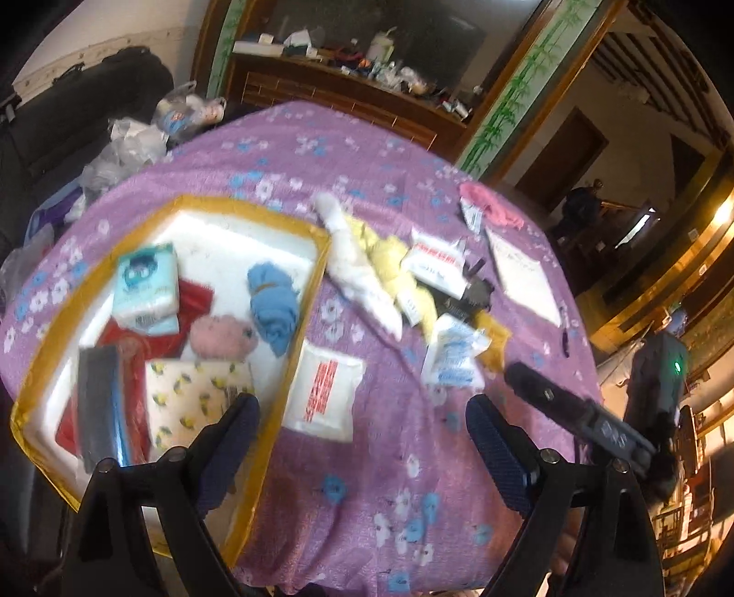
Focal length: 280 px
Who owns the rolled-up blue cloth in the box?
The photo can't show who owns the blue cloth, so I can't tell.
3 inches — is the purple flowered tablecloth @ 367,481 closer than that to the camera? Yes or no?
no
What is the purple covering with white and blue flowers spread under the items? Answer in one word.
Tablecloth
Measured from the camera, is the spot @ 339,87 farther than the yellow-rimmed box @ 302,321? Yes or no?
yes
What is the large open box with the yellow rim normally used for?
It is normally used for holding and carrying things.
